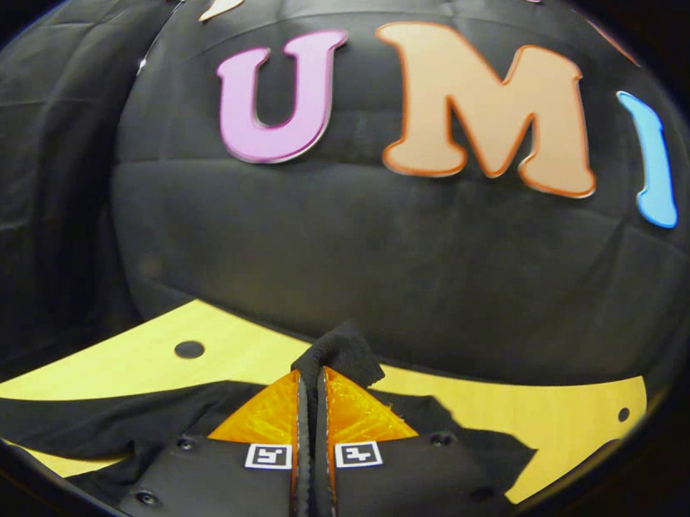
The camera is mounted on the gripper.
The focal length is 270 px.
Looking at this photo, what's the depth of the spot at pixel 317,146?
Approximately 0.410 meters
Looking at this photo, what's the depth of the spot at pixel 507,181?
Approximately 0.328 meters
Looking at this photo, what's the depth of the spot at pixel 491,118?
Approximately 0.304 meters
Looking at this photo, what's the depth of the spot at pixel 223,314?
Approximately 0.477 meters
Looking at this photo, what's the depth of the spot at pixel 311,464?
Approximately 0.058 meters
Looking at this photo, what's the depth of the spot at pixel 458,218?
Approximately 0.368 meters
